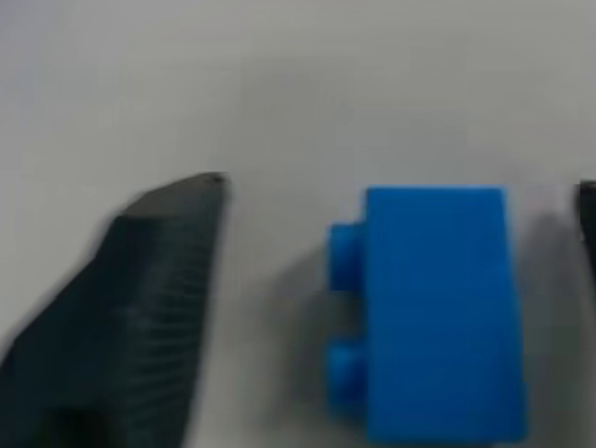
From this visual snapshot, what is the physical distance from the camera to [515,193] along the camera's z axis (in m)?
0.11

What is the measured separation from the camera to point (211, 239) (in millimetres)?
97

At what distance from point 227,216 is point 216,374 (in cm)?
2.3

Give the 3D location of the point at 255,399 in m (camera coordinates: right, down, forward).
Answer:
(-0.006, 0.024, 0.099)

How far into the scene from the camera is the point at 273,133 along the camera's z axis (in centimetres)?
11.2

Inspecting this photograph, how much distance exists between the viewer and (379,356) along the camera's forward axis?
0.274 ft

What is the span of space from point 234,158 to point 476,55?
0.04 m

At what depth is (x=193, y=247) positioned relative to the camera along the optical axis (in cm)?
8.8

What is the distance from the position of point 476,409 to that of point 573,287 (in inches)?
1.21

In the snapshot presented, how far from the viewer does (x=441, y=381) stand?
8.1 centimetres

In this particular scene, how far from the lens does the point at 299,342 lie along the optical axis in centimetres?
10.2

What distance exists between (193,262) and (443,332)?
3.1 centimetres

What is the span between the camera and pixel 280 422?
0.322 feet

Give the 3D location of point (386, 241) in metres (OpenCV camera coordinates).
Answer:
(0.011, 0.002, 0.088)

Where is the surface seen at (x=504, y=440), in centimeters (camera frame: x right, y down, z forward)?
(2.3, 2.4, 7.8)

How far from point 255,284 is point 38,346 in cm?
4.1

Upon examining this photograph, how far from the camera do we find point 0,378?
0.07m
